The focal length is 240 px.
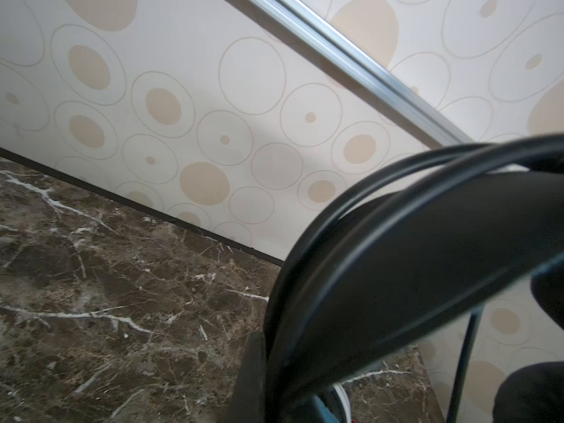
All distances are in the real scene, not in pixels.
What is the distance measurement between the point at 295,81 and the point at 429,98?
214mm

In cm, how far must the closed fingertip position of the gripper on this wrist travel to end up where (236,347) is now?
38.4

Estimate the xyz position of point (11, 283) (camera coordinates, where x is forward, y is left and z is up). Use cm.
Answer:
(30.7, 37.6, -9.4)

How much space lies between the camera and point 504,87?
379mm

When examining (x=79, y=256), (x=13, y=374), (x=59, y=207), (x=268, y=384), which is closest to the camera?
(x=268, y=384)

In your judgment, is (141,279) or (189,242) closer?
(141,279)

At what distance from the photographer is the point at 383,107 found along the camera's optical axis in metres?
0.398

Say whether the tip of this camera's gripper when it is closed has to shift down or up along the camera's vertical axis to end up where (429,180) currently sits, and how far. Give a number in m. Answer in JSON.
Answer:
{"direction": "up", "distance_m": 0.059}

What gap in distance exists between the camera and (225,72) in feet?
1.177

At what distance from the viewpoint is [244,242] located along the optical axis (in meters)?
0.605

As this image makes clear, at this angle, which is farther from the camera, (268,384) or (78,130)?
(78,130)

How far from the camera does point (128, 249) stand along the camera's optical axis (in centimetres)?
42.1

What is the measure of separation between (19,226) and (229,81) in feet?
1.292

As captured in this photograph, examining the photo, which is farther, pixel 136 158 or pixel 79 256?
pixel 136 158

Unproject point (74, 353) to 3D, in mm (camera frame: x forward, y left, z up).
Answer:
(303, 280, -178)

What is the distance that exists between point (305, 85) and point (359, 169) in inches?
7.40

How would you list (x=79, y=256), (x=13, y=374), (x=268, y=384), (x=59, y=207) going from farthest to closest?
(x=59, y=207)
(x=79, y=256)
(x=13, y=374)
(x=268, y=384)

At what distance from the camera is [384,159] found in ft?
1.521

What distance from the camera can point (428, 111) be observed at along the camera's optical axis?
37.4 centimetres

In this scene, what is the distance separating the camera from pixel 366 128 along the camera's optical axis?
1.385 feet

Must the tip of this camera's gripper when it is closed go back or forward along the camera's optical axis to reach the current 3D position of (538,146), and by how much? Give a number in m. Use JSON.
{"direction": "back", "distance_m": 0.027}

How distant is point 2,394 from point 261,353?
0.386 meters

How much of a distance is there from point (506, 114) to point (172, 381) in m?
0.657

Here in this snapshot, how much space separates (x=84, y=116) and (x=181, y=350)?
407 millimetres

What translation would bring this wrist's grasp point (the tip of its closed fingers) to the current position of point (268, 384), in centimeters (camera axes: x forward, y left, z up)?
(-2.9, -0.2, 0.6)

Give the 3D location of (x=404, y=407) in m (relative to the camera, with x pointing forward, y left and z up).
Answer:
(0.551, -0.275, -0.415)

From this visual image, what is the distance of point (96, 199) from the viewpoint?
44.3cm
